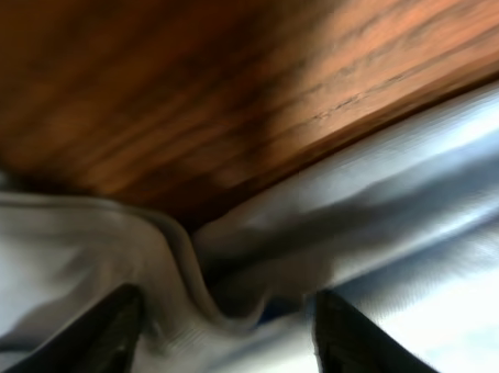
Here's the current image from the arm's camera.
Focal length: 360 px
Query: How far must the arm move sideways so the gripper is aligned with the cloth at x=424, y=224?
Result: right: 1.8 inches
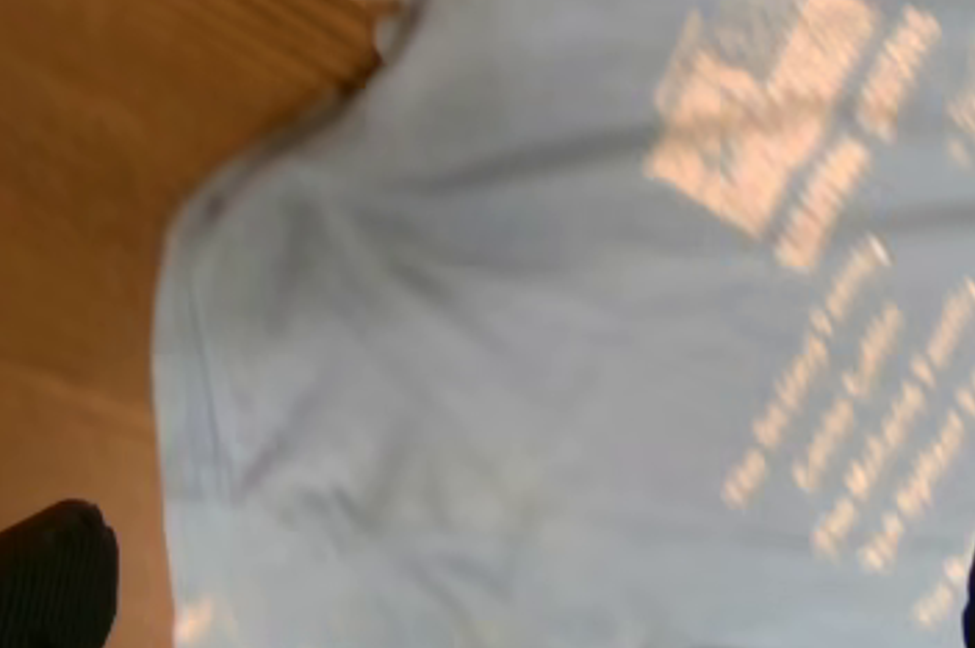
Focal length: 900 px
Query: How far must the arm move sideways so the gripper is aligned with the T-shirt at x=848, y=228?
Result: right: 4.2 inches
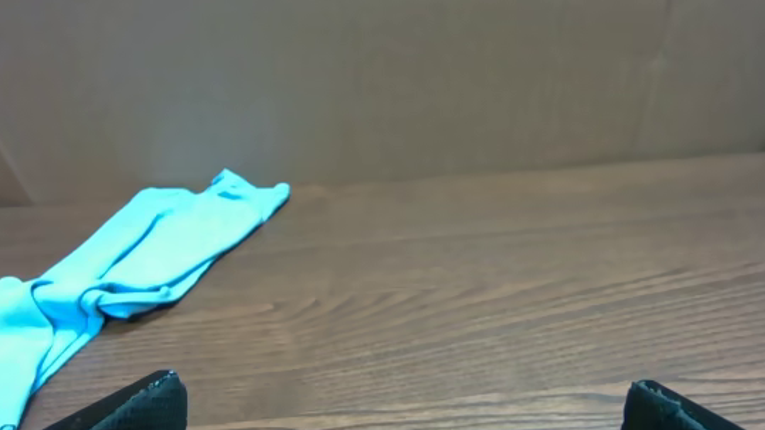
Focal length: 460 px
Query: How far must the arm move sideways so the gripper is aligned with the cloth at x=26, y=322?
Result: left: 11.7 inches
